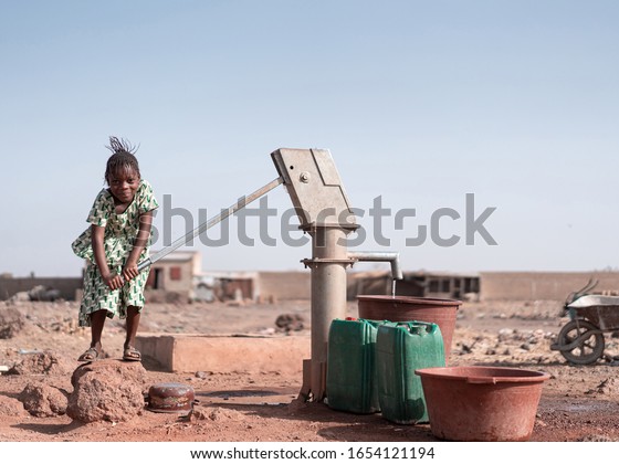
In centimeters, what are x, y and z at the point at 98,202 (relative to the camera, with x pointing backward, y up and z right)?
(-555, 20, -146)

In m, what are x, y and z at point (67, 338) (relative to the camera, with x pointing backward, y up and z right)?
(-12.44, -1.66, -3.76)

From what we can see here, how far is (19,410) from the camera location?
5.67 metres

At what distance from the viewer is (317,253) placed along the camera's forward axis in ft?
21.0

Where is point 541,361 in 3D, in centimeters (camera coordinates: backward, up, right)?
(-1087, -177, 316)

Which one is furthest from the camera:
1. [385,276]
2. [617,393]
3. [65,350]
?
[385,276]

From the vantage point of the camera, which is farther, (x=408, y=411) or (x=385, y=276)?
(x=385, y=276)

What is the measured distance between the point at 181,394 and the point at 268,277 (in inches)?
1128

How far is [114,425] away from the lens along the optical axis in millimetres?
5126

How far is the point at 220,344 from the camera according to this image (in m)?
8.97

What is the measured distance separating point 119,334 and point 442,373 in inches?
404

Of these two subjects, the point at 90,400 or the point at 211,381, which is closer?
the point at 90,400

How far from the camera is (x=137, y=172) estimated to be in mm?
5575

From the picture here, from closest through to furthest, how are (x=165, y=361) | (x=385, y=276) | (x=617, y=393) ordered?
(x=617, y=393)
(x=165, y=361)
(x=385, y=276)

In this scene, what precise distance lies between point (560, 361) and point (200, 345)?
16.9 ft

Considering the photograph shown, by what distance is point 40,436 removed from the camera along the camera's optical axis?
16.1 ft

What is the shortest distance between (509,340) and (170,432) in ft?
35.2

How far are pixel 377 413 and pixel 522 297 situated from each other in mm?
26356

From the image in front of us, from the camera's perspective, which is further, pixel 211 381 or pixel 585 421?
pixel 211 381

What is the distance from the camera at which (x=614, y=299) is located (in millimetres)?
11092

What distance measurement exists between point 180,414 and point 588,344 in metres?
7.32

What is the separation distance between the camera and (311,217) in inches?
249

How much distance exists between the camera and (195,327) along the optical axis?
752 inches
